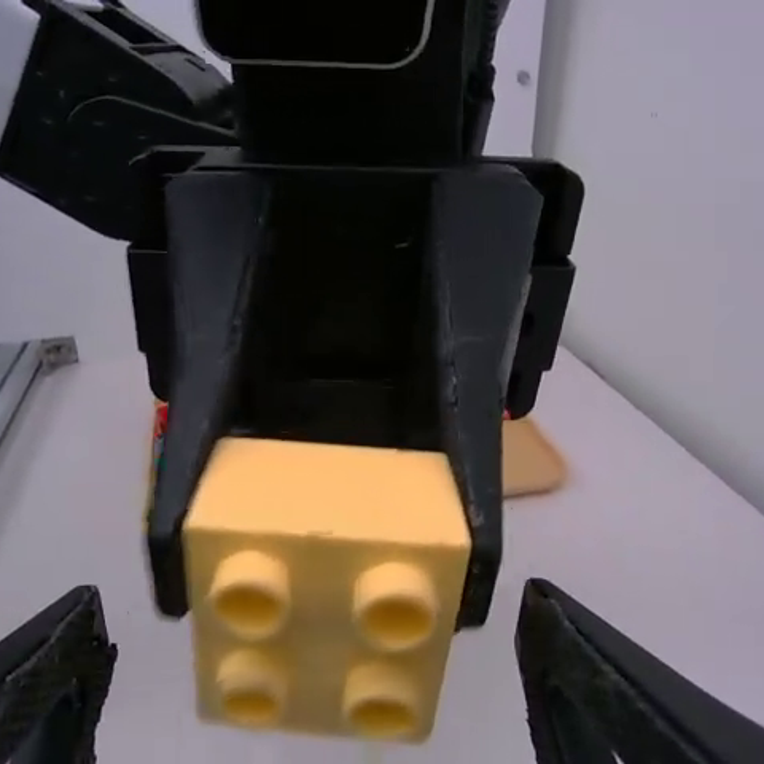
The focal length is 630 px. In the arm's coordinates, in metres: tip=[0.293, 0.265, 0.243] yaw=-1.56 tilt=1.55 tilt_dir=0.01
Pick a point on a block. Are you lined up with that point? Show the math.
Block: at (327, 553)
Where the gripper would land if lowered straight down: (313, 618)
Offset right in the picture ~ 0.003 m
Offset up in the picture ~ -0.018 m, ignoring height (the point only appears above the landing spot because of the viewpoint)
Picture right, in the arm's axes = (cos(yaw), sin(yaw)) = (cos(-1.56), sin(-1.56)) = (0.011, -1.000)
Picture up, in the arm's axes = (-sin(yaw), cos(yaw)) = (1.000, 0.011)
Move = offset right * picture right + offset up * picture up = 0.003 * (0.011, -1.000) + (-0.018) * (1.000, 0.011) = (-0.018, -0.003) m
New position = tip + move = (0.293, 0.265) + (-0.018, -0.003) = (0.275, 0.262) m
Length of the move = sqrt((-0.018)**2 + (-0.003)**2) = 0.018 m
Lined up (within 0.02 m)? 0.018 < 0.02, so yes
